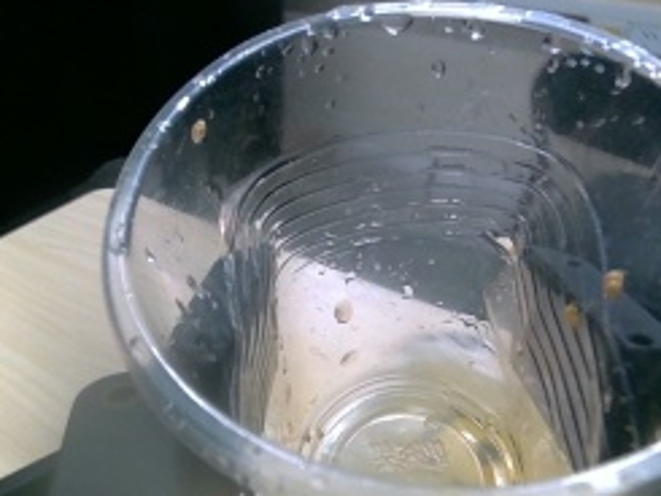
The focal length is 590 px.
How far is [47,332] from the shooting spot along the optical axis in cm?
47.7

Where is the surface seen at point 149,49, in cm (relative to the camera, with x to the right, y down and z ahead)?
(-39.4, -43.3, 129.2)

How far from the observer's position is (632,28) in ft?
4.161

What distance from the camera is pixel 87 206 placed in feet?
2.109

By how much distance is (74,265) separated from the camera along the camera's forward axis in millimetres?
553

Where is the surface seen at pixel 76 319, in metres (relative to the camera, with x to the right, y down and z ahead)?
(-0.210, 0.059, 0.489)

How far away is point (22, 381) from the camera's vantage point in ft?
1.422

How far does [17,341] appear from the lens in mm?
469

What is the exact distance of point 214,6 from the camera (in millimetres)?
1267

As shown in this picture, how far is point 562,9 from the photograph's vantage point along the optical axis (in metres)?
1.333

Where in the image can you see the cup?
(422,268)
